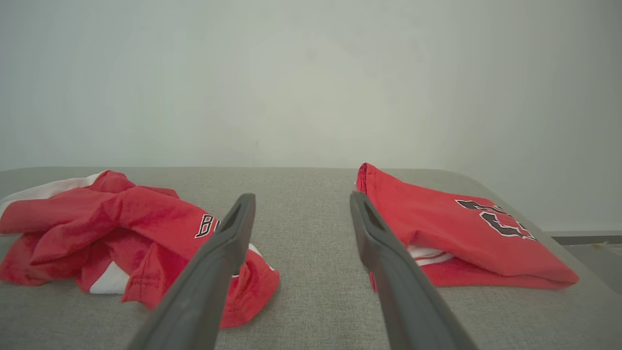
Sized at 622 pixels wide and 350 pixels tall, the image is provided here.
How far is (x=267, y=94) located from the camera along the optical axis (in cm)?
55.4

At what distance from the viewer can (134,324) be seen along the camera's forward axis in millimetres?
185

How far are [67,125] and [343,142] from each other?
713 millimetres

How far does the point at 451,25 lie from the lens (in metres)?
0.492

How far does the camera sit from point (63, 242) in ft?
0.628

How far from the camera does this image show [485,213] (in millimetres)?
288

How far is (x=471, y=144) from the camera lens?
1.990 feet

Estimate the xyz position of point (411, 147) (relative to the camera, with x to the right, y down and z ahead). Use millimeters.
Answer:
(260, -116, 611)

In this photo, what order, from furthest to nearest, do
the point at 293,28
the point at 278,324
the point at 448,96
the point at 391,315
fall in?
the point at 448,96 > the point at 293,28 > the point at 278,324 > the point at 391,315

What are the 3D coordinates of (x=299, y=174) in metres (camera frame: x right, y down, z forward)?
(-0.021, -0.032, 0.430)

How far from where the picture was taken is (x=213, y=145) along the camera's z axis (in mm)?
609

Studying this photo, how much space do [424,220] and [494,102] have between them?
0.511 m

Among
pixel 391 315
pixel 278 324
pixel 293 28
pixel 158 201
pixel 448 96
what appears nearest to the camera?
pixel 391 315

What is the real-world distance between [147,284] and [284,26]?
0.530 meters

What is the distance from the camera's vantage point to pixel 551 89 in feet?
1.786

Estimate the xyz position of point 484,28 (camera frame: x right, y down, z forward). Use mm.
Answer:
(376, -354, 494)

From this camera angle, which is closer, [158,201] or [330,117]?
[158,201]

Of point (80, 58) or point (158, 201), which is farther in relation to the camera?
point (80, 58)

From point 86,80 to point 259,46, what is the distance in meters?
0.424

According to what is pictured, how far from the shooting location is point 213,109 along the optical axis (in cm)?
56.9

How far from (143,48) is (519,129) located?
3.033 feet

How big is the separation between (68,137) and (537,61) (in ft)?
3.872

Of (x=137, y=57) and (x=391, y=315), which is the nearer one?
(x=391, y=315)
